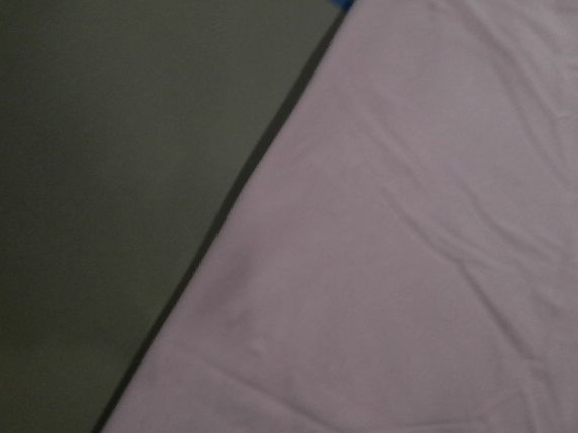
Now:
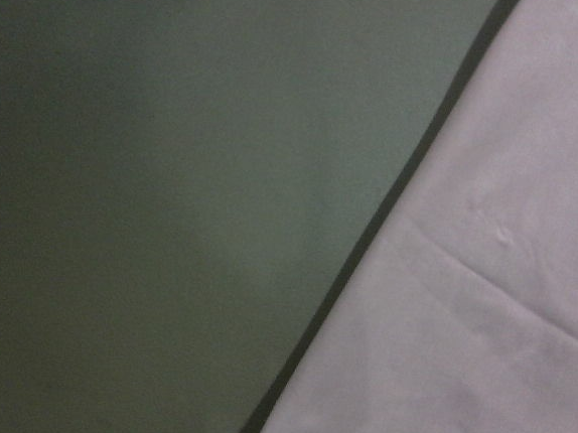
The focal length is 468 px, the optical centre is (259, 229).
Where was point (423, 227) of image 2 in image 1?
[188, 344]
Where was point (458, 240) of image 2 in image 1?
[219, 352]
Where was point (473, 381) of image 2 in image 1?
out of view
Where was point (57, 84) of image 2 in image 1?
out of view
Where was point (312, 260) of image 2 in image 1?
[87, 382]
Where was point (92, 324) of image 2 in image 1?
out of view
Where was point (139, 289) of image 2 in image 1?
out of view
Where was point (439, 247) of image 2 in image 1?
[202, 360]
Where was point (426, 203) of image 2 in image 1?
[190, 324]
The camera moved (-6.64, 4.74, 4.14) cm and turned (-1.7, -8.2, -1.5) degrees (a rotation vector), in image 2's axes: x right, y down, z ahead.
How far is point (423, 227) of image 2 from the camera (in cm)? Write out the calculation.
Match in image 1: (188, 344)
Lens distortion: small
With the camera's turn undone = (188, 344) rotated by (1.7, 8.2, 1.5) degrees = (253, 327)
Parallax in x = 253 − 423 = -170 px
Pixels from centre = 253 − 259 = -6 px
Depth = (focal length × move right − pixels from centre × move ahead) ÷ parallax = (468 × (-6.64) − (-6) × 4.14) ÷ (-170) = (-3107.52 − (-24.84)) ÷ (-170) = -3082.68 ÷ (-170) = 18.1 cm
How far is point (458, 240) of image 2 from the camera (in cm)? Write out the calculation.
Match in image 1: (219, 352)
Lens distortion: small
With the camera's turn undone = (219, 352) rotated by (1.7, 8.2, 1.5) degrees = (283, 337)
Parallax in x = 283 − 458 = -175 px
Pixels from centre = 283 − 259 = 24 px
Depth = (focal length × move right − pixels from centre × move ahead) ÷ parallax = (468 × (-6.64) − 24 × 4.14) ÷ (-175) = (-3107.52 − 99.36) ÷ (-175) = -3206.88 ÷ (-175) = 18.3 cm
